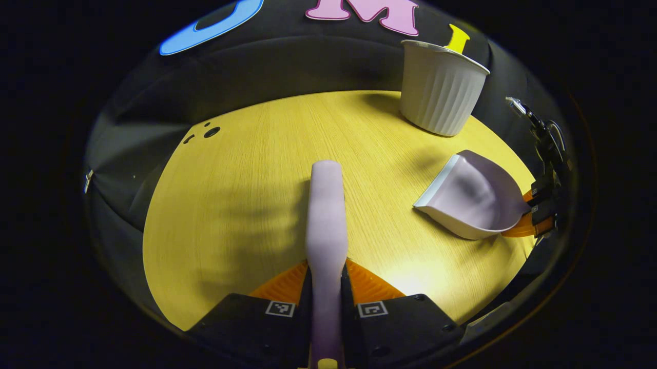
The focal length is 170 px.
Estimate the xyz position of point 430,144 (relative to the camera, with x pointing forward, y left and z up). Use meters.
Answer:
(0.269, -0.205, 0.099)

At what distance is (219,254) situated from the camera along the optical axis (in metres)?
0.156

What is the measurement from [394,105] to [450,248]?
0.406m

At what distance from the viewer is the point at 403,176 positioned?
222mm

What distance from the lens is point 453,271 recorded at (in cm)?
13.3

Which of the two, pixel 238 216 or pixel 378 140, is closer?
pixel 238 216

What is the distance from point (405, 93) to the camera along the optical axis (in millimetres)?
279

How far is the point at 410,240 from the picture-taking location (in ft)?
0.548

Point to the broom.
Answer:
[325, 214]

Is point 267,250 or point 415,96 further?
point 415,96

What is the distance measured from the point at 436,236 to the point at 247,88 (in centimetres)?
52.9

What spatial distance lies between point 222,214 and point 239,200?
0.034 meters

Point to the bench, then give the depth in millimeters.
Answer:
[246, 179], 217 millimeters

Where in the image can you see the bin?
(440, 87)

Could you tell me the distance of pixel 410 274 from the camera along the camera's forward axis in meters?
0.142

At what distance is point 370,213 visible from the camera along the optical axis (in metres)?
0.190

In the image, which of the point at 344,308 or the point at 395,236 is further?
the point at 395,236

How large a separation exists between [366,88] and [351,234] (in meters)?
0.493

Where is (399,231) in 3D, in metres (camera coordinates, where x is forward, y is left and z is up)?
(0.174, -0.084, -0.058)

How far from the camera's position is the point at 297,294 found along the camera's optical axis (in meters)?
0.077
